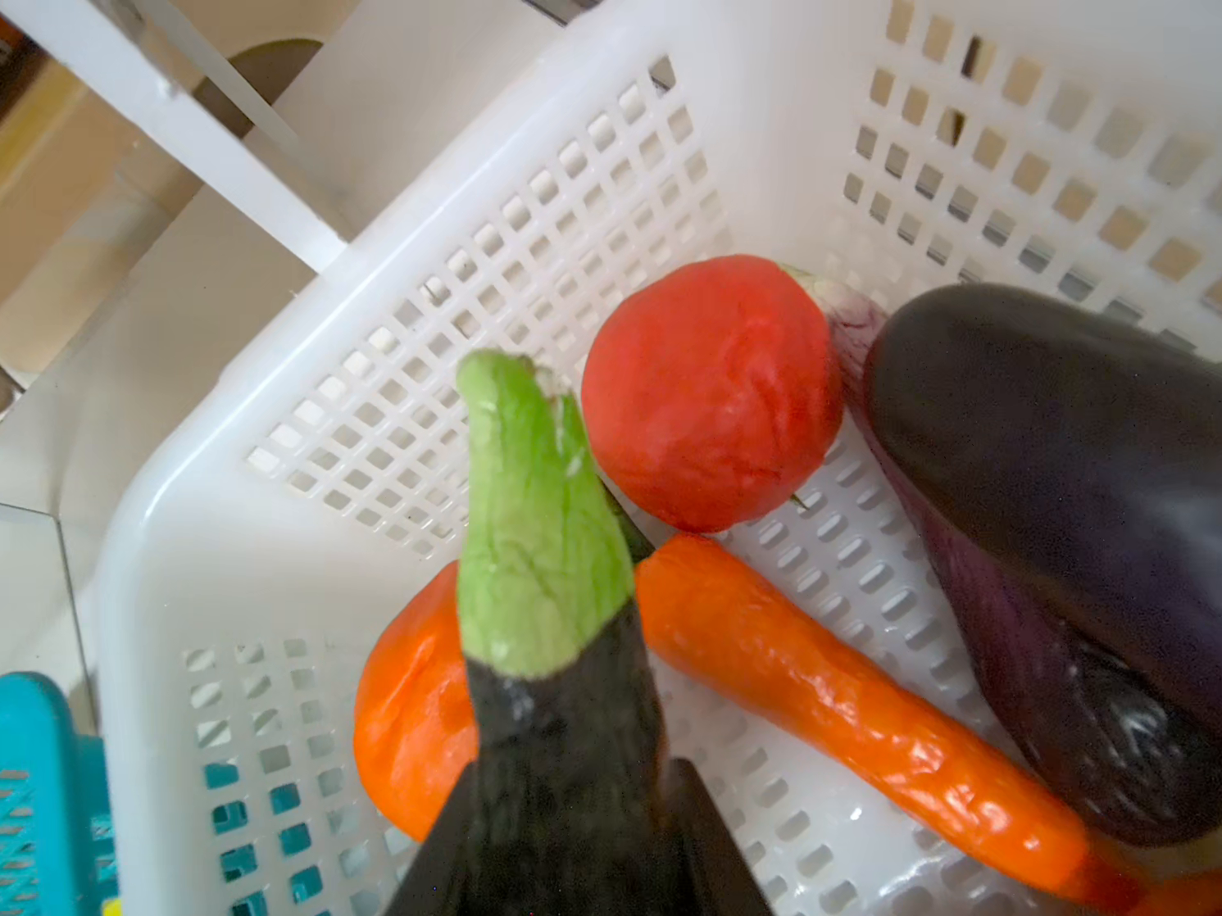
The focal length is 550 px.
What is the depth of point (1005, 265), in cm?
13.5
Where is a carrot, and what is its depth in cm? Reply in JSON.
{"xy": [727, 629], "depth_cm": 15.3}
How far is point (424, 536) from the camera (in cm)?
21.6
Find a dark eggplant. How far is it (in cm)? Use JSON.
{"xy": [1147, 486], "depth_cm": 8.7}
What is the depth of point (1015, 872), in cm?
12.9
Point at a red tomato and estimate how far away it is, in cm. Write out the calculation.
Location: (710, 380)
Opposite edges: (680, 269), (743, 520)
Size in the image = sqrt((743 - 680)^2 + (520 - 269)^2) = 259 px
True size: about 6.9 cm
Distance = focal length * true size / size in the image = 550 * 6.9 / 259 = 14.7 cm
